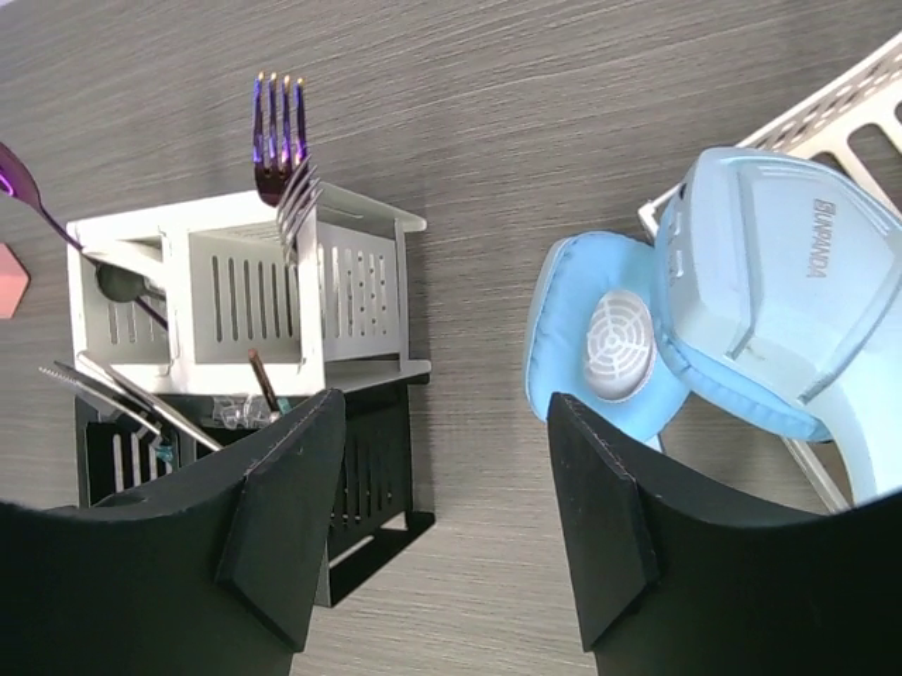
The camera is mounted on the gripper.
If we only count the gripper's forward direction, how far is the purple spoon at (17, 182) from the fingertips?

I'd say 18.1 centimeters.

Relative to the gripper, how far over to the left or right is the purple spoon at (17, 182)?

Best guess: 24.4 centimeters to the left.

